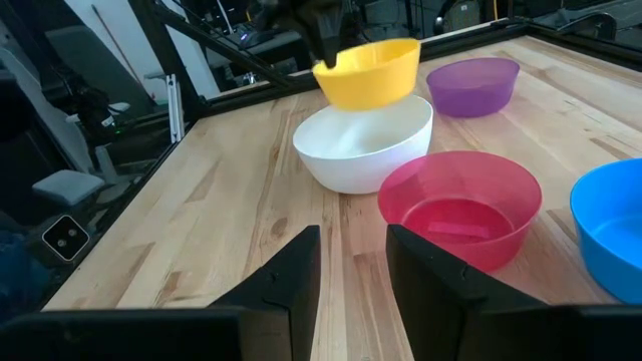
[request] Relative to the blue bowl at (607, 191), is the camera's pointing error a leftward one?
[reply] yes
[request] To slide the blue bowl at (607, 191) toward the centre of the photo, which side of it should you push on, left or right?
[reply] right
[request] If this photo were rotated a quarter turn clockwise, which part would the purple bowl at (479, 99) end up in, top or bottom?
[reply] bottom
